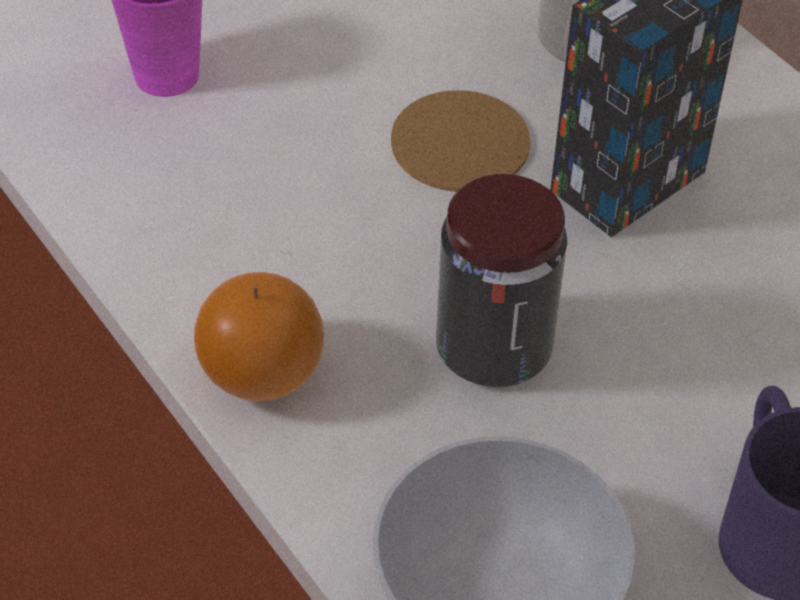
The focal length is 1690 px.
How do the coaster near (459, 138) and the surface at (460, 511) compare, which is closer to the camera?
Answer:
The surface at (460, 511).
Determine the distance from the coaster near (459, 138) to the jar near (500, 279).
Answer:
Around 9.6 inches.
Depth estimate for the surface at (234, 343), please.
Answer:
Around 39.4 inches.
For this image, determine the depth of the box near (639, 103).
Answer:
Around 41.6 inches.
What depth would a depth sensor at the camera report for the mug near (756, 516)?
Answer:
Around 36.4 inches.
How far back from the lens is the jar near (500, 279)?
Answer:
Around 38.6 inches.
